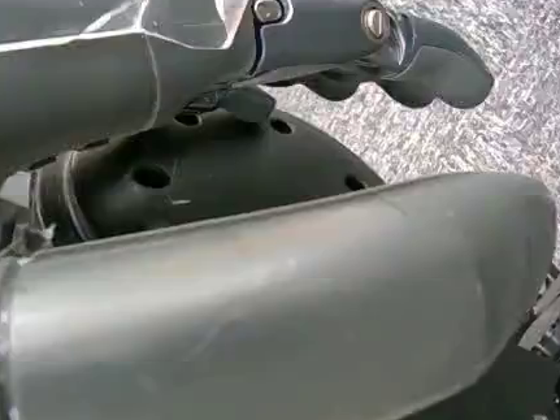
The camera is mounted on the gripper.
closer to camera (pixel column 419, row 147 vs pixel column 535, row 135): pixel column 535, row 135
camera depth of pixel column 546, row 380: 21.6 cm
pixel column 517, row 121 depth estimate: 60.2 cm
